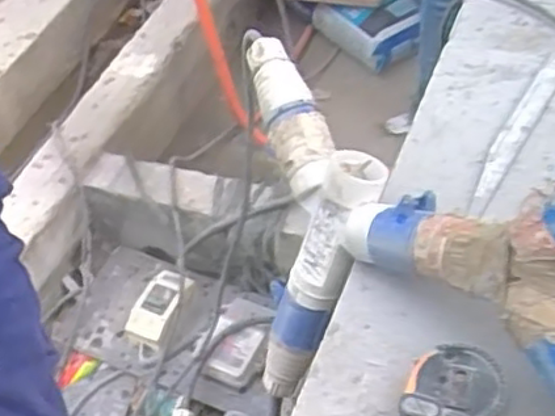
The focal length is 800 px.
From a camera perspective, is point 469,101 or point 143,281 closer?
point 469,101

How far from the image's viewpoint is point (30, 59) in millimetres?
2057

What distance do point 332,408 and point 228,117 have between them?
1239mm

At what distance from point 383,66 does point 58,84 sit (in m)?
0.851

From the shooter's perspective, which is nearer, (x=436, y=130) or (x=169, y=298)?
(x=436, y=130)

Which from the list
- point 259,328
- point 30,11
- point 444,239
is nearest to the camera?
point 444,239

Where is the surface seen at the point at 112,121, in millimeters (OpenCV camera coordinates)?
(-327, -171, 1590)

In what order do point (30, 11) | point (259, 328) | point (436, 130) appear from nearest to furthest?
point (436, 130)
point (259, 328)
point (30, 11)

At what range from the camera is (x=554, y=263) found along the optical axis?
49.3 centimetres

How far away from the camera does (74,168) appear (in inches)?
58.81

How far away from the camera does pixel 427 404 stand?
1.712 ft

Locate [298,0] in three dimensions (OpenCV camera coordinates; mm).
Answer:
(49, -480, 1856)

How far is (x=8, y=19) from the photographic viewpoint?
202.7cm

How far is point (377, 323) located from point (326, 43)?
135.1cm

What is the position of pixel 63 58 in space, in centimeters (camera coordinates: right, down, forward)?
(-54.2, -37.9, 204.2)

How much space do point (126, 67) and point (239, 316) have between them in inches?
23.21

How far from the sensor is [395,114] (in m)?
1.655

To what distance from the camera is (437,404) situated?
1.709ft

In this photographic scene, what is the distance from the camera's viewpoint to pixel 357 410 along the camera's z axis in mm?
570

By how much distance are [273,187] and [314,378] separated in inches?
31.68

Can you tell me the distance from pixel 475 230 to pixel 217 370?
851mm

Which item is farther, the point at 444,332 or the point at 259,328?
the point at 259,328

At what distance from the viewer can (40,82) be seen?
206.9cm
